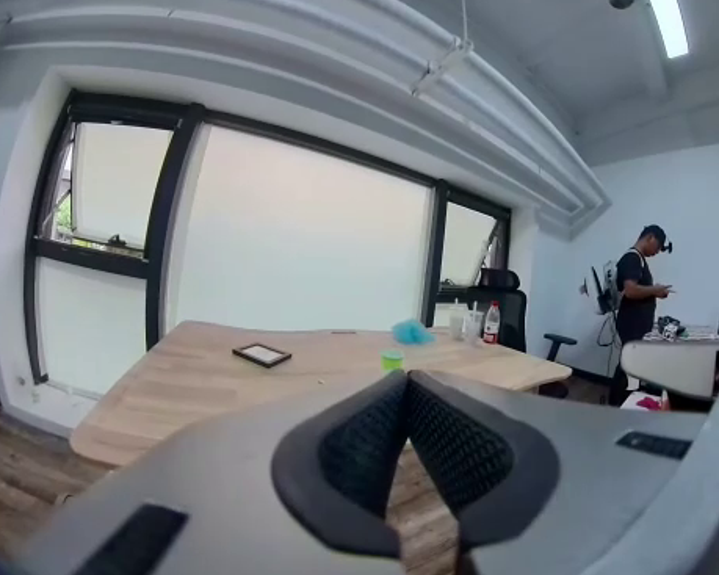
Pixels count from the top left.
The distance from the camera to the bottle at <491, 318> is 95.2cm.
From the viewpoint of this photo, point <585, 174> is 123.1cm away.
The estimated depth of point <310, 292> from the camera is 140.5cm.
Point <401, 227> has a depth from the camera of 158.2cm.
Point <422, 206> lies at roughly 162.0cm from the camera.
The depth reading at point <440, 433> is 8.4cm.
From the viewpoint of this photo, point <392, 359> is 66.7cm away.
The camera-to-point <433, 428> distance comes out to 9.0cm.
